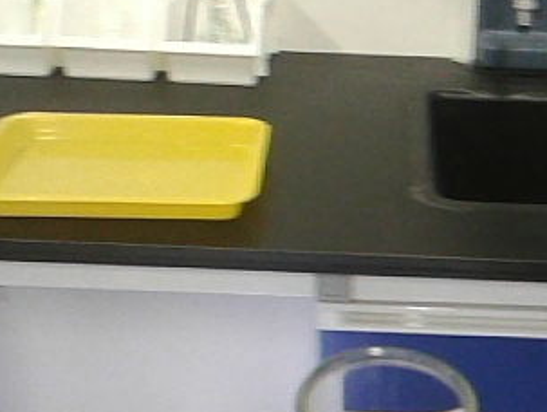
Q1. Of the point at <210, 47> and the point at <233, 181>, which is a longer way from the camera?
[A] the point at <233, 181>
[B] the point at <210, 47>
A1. B

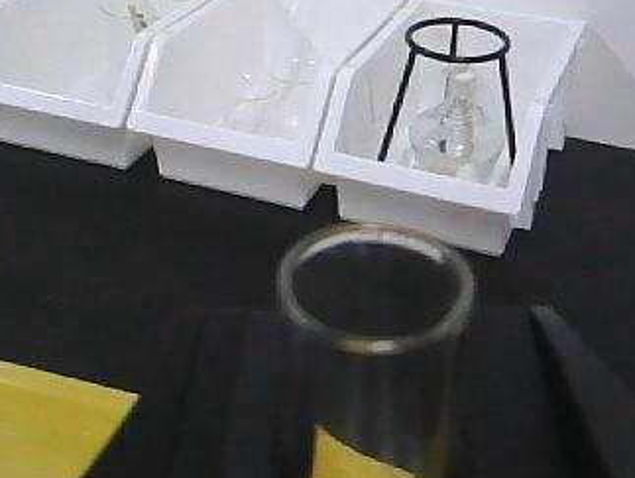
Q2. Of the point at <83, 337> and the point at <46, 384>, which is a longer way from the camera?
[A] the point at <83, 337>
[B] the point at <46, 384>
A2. A

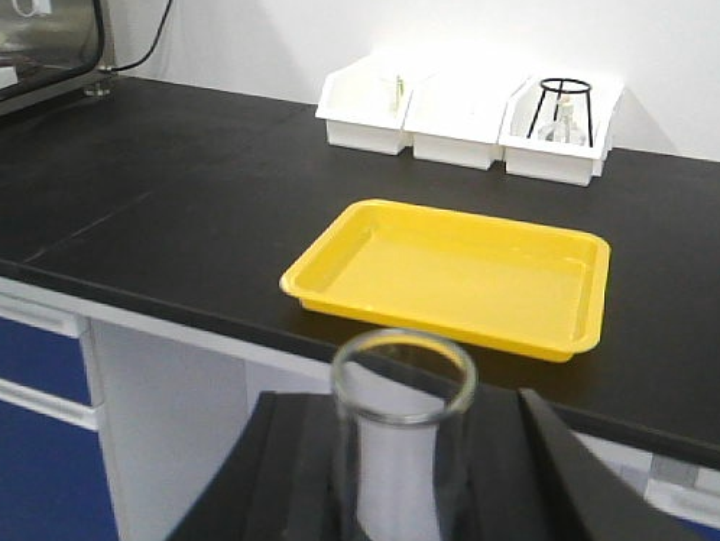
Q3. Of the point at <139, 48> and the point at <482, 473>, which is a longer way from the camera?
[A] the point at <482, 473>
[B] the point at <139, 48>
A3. B

